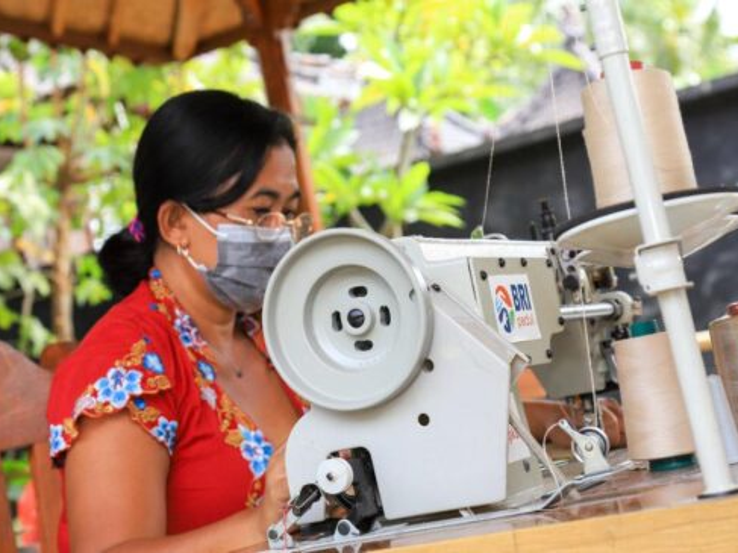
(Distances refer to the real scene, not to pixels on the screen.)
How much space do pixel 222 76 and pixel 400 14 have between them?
155 cm

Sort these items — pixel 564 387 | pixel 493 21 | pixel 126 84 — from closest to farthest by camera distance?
pixel 564 387 < pixel 493 21 < pixel 126 84

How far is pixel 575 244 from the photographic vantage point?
4.63 feet

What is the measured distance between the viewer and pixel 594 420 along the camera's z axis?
194 cm

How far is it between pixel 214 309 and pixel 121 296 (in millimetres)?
244

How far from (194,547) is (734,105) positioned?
6.72 m

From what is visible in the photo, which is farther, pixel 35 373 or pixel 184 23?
pixel 184 23

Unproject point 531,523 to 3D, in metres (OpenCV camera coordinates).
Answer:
(0.16, 0.24, 1.22)

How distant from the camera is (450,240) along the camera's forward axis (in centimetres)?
160

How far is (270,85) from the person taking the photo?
4.27 meters

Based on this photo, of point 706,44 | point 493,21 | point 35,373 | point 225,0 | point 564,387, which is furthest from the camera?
point 706,44

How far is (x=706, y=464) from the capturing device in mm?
1149

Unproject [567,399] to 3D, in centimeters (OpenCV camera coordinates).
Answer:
(35, 22, 219)

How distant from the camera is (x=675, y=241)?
118 centimetres

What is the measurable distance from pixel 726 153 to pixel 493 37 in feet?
9.78

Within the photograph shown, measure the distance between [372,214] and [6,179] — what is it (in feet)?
8.54

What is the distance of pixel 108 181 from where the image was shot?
281 inches

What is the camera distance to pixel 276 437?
2.19m

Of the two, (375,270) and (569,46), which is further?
(569,46)

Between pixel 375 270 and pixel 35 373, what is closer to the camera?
pixel 375 270

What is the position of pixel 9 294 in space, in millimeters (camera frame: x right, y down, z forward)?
(-2734, 138, 9457)

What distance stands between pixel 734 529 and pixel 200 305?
4.56ft

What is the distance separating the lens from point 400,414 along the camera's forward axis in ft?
4.69
